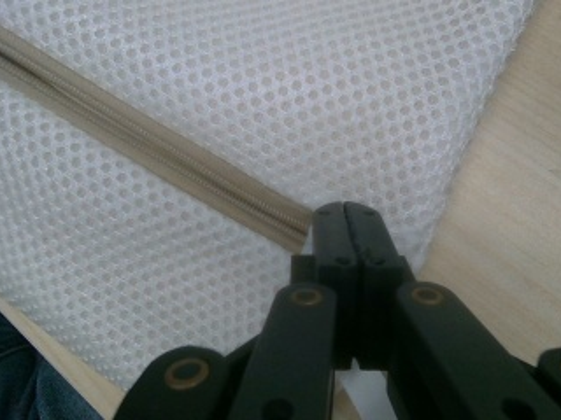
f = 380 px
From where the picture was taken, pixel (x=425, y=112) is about 10 cm away.
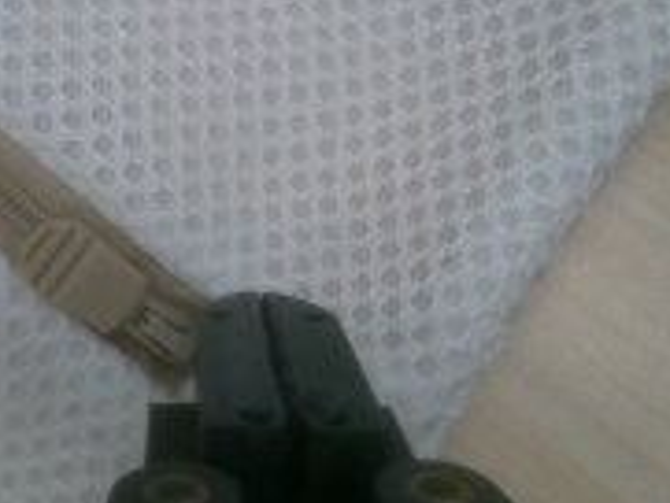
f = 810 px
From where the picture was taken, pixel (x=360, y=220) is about 11 cm away.
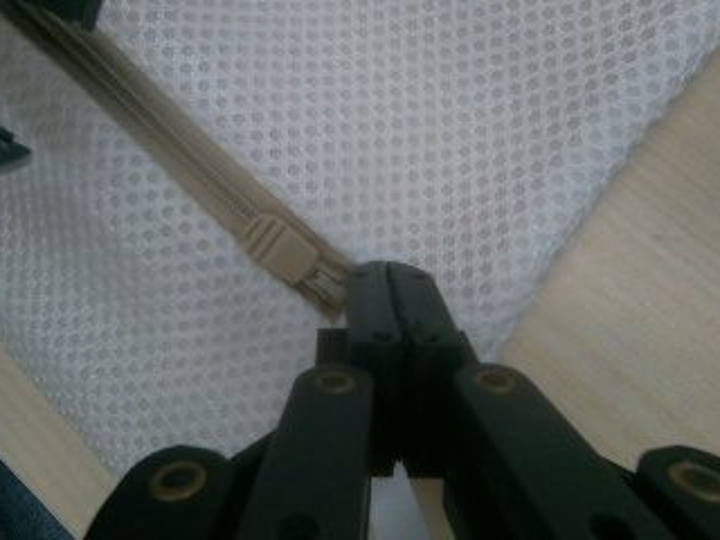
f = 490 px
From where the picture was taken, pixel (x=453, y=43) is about 12 cm away.
